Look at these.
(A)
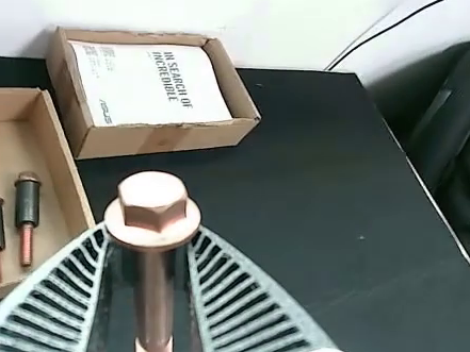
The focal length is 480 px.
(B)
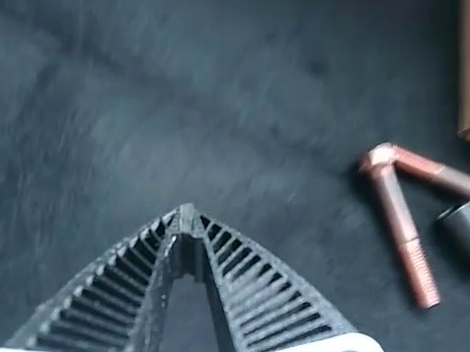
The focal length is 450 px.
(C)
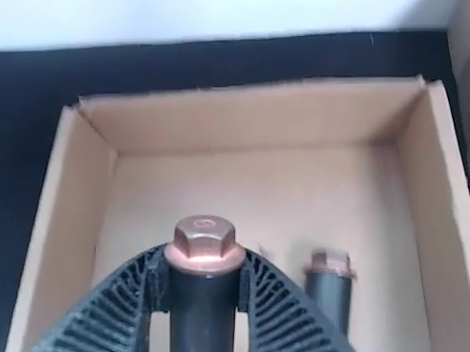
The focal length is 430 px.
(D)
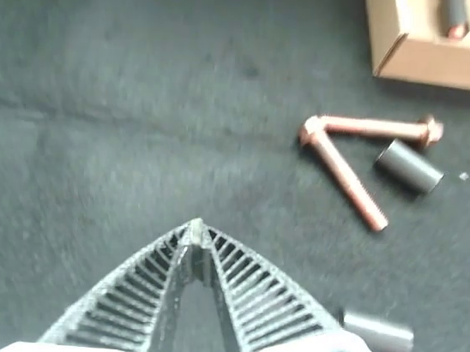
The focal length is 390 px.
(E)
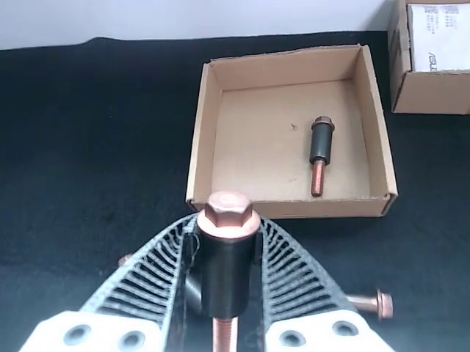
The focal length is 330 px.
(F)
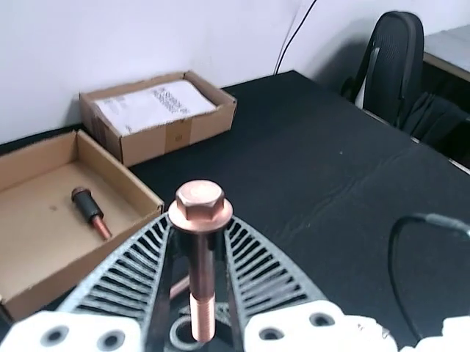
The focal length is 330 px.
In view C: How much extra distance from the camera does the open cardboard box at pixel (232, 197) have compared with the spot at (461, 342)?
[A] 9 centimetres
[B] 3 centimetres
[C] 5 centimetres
C
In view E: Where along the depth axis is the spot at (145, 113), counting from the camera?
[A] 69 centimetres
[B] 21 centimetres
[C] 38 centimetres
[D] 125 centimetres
C
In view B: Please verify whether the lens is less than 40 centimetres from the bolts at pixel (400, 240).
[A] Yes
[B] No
A
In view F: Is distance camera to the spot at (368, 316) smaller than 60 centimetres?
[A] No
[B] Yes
B
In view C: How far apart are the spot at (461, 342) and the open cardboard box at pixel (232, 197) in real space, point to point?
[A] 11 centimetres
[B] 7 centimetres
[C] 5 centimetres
A
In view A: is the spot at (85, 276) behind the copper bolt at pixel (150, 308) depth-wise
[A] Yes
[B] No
B
